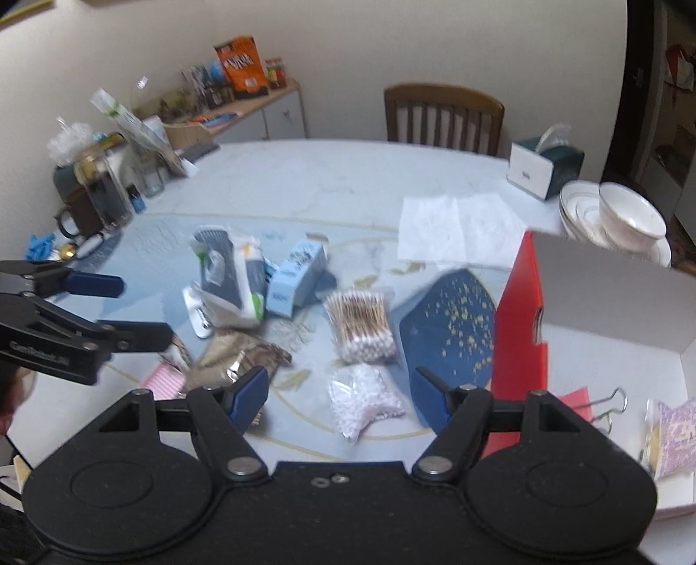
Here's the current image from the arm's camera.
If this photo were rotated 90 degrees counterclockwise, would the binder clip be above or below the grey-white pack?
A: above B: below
A
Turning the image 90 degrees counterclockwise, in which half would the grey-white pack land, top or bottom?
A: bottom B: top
A
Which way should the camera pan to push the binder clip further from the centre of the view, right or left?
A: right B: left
B
